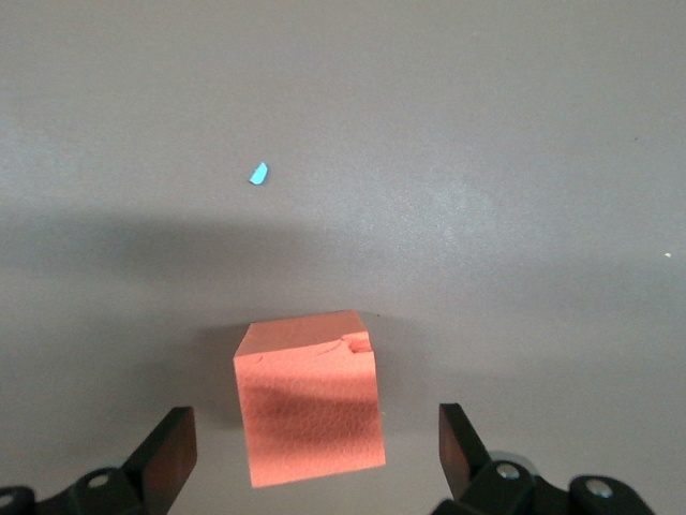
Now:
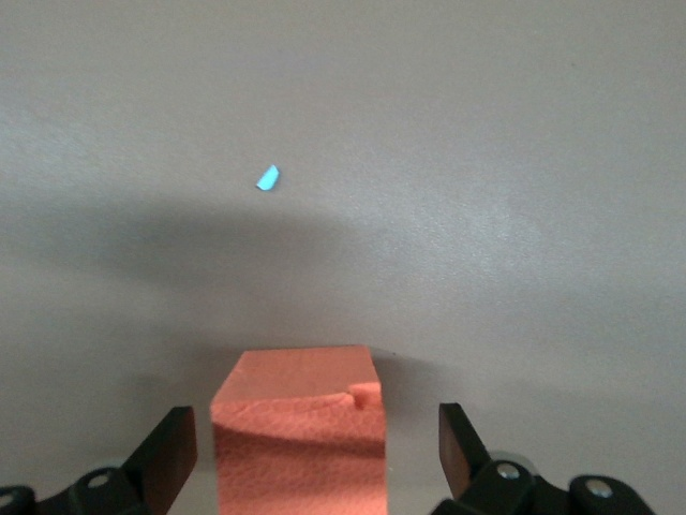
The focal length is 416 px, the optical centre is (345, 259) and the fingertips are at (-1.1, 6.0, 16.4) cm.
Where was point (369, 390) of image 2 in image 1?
[360, 337]
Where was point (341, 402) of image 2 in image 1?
[339, 348]
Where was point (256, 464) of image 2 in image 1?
[274, 407]
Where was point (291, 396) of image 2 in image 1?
[298, 346]
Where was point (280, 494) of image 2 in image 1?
[297, 438]
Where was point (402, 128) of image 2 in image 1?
[369, 122]
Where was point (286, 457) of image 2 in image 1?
[299, 398]
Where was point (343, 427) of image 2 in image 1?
[342, 369]
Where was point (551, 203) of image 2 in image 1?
[498, 175]
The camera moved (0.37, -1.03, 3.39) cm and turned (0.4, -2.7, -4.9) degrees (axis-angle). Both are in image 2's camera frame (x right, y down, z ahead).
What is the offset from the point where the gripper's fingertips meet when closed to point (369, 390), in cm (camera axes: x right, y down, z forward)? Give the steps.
Match in image 1: (360, 337)
Lens distortion: small
Without the rotation = (360, 337) rotated by (-0.4, 2.7, 4.9) degrees = (373, 342)
Disparity in y = 342 − 390 = -48 px
Pixels from centre = 342 − 259 = 83 px
Depth = (focal length × move down − pixels from centre × move ahead) / disparity = (416 × (-1.03) − 83 × 3.39) / (-48) = (-428.48 − 281.37) / (-48) = -709.85 / (-48) = 14.8 cm
Right of the camera = (x − centre x) × depth / focal length = (369 − 345) × 14.8 / 416 = 0.9 cm
Down from the camera = (y − centre y) × depth / focal length = (390 − 259) × 14.8 / 416 = 4.7 cm
Offset = (right, down, depth) − fingertips = (0.9, 4.7, 14.8) − (-1.1, 6.0, 16.4) = (2.0, -1.3, -1.6) cm
Between the fingers? maybe
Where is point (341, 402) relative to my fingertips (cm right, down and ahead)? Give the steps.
Match in image 1: (339, 348)
Lens distortion: small
Without the rotation = (339, 348) rotated by (-0.4, 2.7, 4.9) degrees = (351, 351)
Disparity in y = 351 − 402 = -51 px
Pixels from centre = 351 − 259 = 92 px
Depth = (focal length × move down − pixels from centre × move ahead) / disparity = (416 × (-1.03) − 92 × 3.39) / (-51) = (-428.48 − 311.88) / (-51) = -740.36 / (-51) = 14.5 cm
Right of the camera = (x − centre x) × depth / focal length = (341 − 345) × 14.5 / 416 = -0.1 cm
Down from the camera = (y − centre y) × depth / focal length = (402 − 259) × 14.5 / 416 = 5.0 cm
Offset = (right, down, depth) − fingertips = (-0.1, 5.0, 14.5) − (-1.1, 6.0, 16.4) = (1.0, -1.0, -1.9) cm
Between the fingers? maybe
